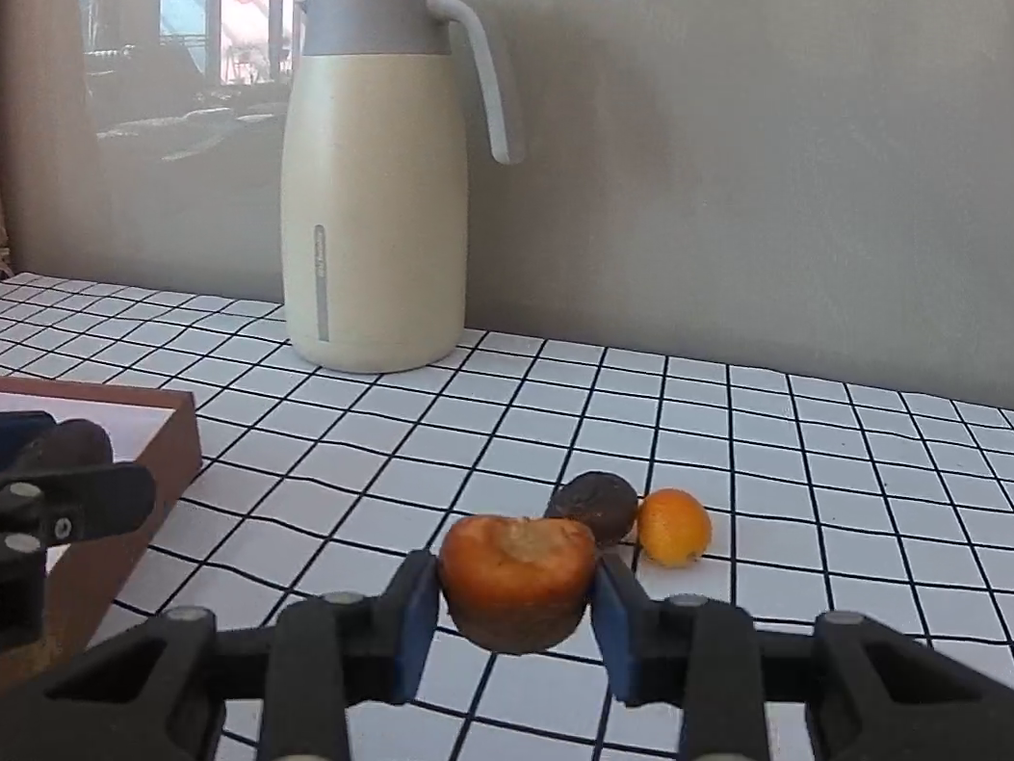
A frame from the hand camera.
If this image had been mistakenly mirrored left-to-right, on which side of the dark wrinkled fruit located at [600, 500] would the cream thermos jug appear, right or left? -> Right
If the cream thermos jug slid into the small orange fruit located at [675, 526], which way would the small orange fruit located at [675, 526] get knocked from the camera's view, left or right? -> Right
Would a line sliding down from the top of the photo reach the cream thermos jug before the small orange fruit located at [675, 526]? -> Yes
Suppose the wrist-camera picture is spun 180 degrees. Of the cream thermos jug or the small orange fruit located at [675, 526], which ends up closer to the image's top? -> The small orange fruit
